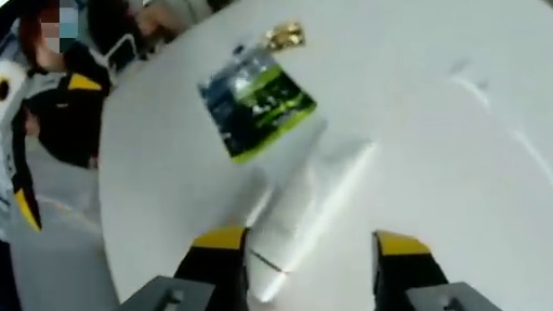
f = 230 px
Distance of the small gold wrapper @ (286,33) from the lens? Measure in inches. It's roughly 13.9 in from the lens.
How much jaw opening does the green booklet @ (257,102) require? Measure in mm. Around 113 mm across.
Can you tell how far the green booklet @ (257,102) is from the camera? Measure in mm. It's about 283 mm away.
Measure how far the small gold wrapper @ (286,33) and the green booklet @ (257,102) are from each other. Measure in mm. About 143 mm.
